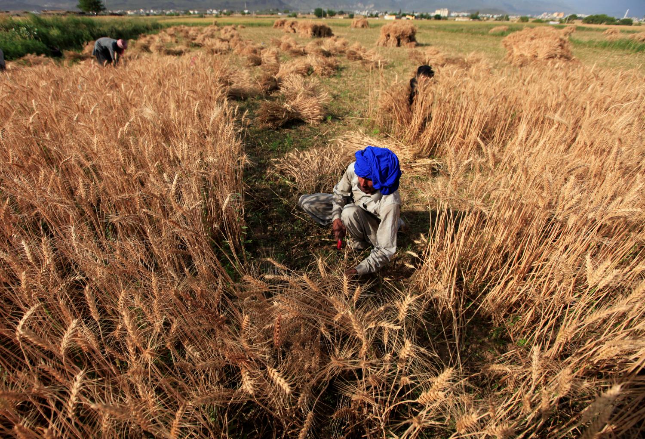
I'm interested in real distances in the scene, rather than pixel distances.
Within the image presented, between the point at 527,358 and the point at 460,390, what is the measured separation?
1.27ft

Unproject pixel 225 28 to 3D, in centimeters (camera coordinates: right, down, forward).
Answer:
(-615, -1217, 1817)

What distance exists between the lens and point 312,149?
3742 millimetres

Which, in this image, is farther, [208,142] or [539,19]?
[539,19]

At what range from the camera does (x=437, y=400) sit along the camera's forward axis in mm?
1221

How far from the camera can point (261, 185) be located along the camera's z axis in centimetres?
325

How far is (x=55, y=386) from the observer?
117 centimetres

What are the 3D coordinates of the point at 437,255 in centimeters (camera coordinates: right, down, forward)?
(78, 24, 194)

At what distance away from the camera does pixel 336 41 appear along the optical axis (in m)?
12.0

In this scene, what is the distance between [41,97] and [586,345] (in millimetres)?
5347

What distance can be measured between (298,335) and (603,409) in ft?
3.67

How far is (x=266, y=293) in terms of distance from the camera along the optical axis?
6.34 feet

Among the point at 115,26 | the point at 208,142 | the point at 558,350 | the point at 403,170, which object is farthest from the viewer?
the point at 115,26

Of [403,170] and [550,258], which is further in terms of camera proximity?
[403,170]

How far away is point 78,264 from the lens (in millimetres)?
1796

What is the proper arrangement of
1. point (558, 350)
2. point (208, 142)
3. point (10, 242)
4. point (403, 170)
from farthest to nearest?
1. point (403, 170)
2. point (208, 142)
3. point (10, 242)
4. point (558, 350)

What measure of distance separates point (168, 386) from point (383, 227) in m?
1.56

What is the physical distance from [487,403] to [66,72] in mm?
7331

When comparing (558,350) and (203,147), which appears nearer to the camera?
(558,350)

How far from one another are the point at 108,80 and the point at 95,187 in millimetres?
3253

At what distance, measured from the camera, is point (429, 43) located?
47.0ft

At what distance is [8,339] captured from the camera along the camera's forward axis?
5.02 ft

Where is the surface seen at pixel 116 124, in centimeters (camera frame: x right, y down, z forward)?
(-204, -94, 282)
